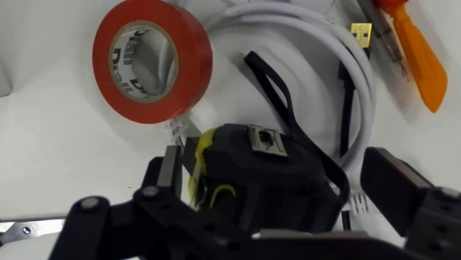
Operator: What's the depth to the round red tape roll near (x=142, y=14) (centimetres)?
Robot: ~16.9 cm
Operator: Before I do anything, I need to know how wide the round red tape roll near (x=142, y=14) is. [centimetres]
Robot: ~6.7 cm
